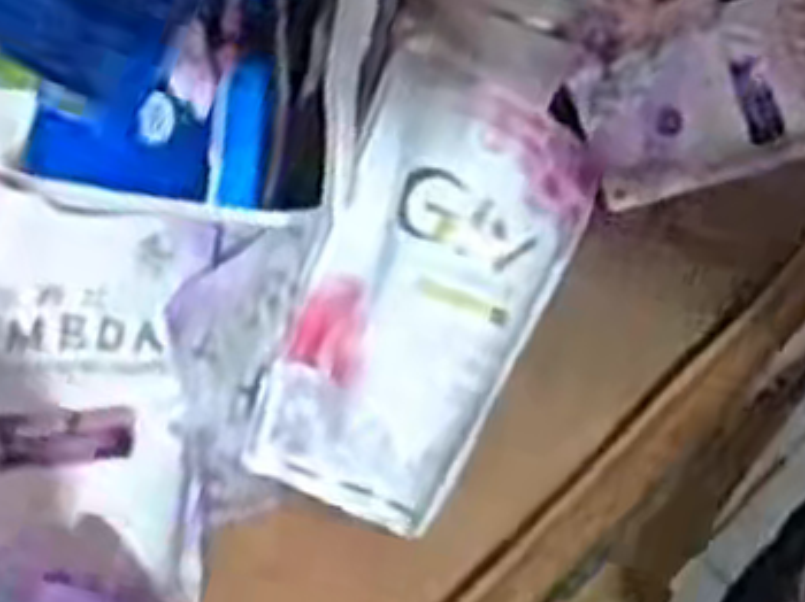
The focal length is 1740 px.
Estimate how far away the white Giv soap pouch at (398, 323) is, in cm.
73.3
